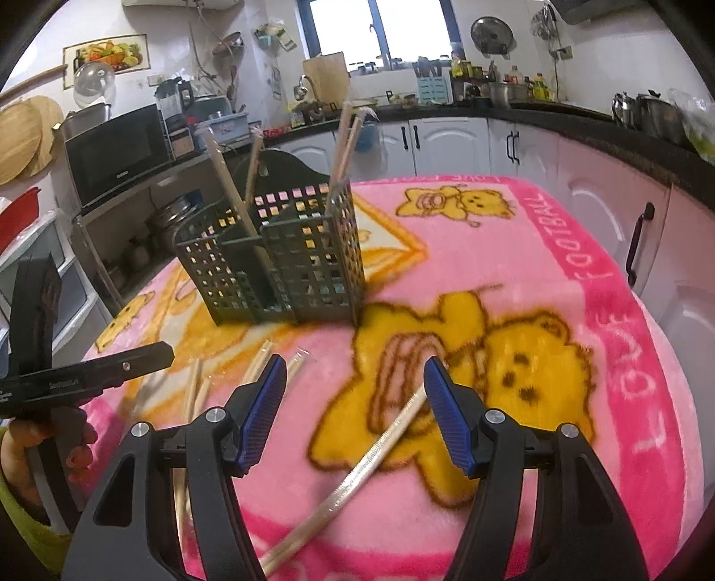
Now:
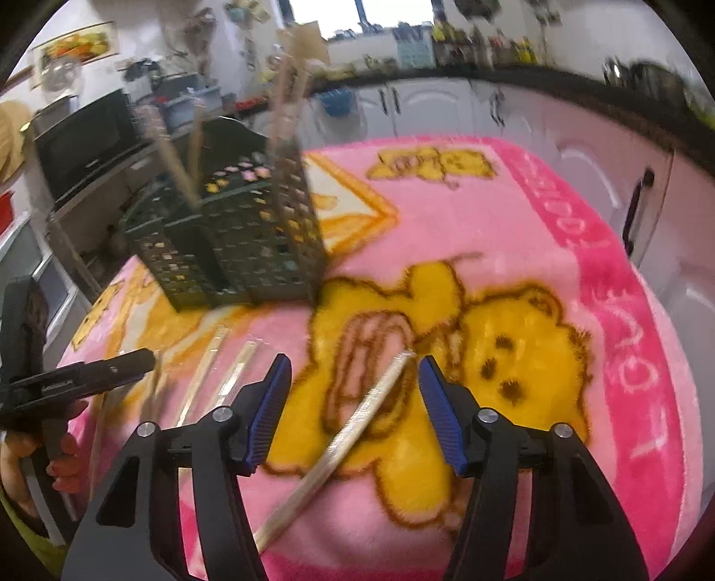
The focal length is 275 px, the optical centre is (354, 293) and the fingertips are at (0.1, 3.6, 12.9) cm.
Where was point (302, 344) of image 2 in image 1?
[347, 358]
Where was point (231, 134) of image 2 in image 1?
[287, 166]
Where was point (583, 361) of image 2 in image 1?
[588, 372]
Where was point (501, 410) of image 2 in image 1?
[508, 411]
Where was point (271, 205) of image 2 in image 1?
[329, 234]
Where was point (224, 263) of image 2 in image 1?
[275, 283]
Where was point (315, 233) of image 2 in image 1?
[359, 262]
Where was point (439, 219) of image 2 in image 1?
[463, 254]
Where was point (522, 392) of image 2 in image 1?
[536, 397]
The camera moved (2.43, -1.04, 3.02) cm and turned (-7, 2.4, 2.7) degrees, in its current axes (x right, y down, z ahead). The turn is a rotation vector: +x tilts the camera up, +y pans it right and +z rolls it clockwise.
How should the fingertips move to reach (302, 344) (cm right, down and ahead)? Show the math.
In image 1: (347, 358)
Lens distortion: small
With the camera's turn undone = (347, 358) rotated by (7, -2.4, -2.7) degrees = (338, 324)
Parallax in x = 338 - 302 = 36 px
Pixels from centre = 338 - 354 = -16 px
Depth = (focal length * move right - pixels from centre * move ahead) / parallax = (275 * 2.43 - (-16) * 3.02) / 36 = (668.25 - (-48.32)) / 36 = 716.57 / 36 = 19.9 cm
Right of the camera ~ -3.9 cm
Down from the camera ~ 3.8 cm
Offset = (right, down, depth) - fingertips = (-3.9, 3.8, 19.9) - (0.1, 3.6, 12.9) = (-4.0, 0.2, 7.0) cm
Between the fingers? no
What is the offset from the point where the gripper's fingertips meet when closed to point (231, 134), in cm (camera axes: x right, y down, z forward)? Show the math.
In image 1: (287, 166)
Lens distortion: too large to triangulate
Estimated depth ~ 19.1 cm
Right of the camera ~ -10.6 cm
Down from the camera ~ -13.8 cm
Offset = (right, down, depth) - fingertips = (-10.6, -13.8, 19.1) - (0.1, 3.6, 12.9) = (-10.7, -17.4, 6.2) cm
Between the fingers? no
